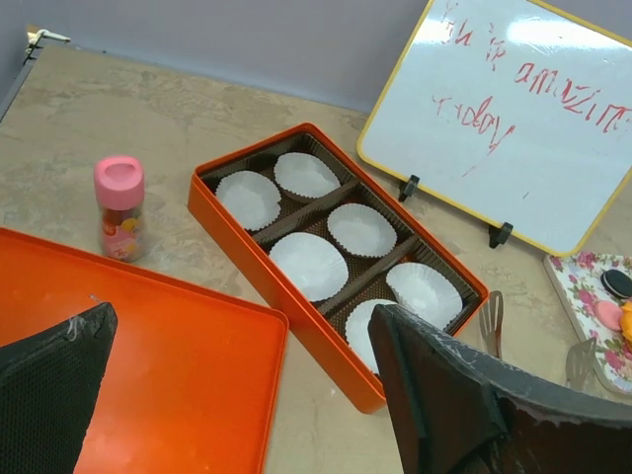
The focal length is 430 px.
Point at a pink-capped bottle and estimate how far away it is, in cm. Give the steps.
Position in the image: (118, 172)
Opposite edges: (100, 209), (142, 209)
Size in the image = 142 − 100 = 42 px
Real size ≈ 3.5 cm
Depth = focal length × real size / size in the image = 430 × 3.5 / 42 = 35.8 cm
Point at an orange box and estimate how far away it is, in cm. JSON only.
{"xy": [316, 323], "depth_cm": 41.0}
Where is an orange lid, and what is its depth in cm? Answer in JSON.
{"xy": [189, 390], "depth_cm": 39.2}
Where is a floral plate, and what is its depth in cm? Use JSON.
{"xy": [630, 377], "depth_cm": 53.4}
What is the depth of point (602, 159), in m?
0.562
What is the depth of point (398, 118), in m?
0.597
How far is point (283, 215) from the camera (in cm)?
51.0
